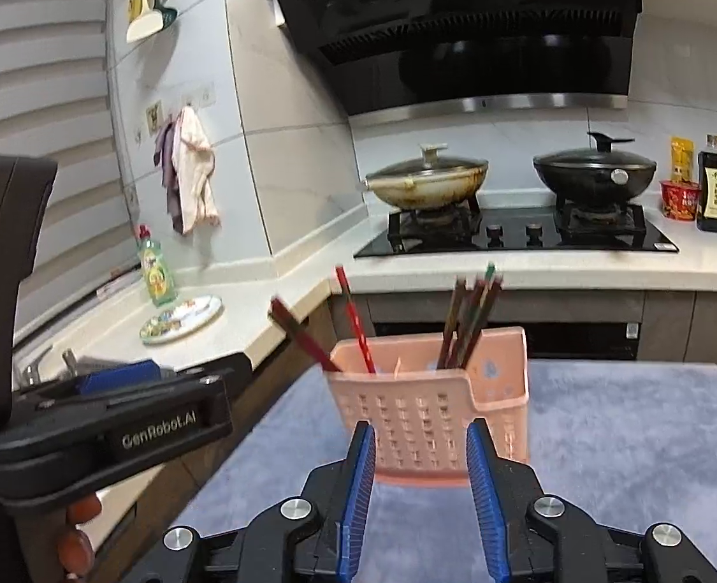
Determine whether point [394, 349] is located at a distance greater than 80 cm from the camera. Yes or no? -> no
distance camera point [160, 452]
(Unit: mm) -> 99 mm
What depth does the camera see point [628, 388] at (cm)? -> 41 cm
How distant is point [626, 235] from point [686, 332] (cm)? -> 26 cm
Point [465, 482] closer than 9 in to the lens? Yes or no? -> no
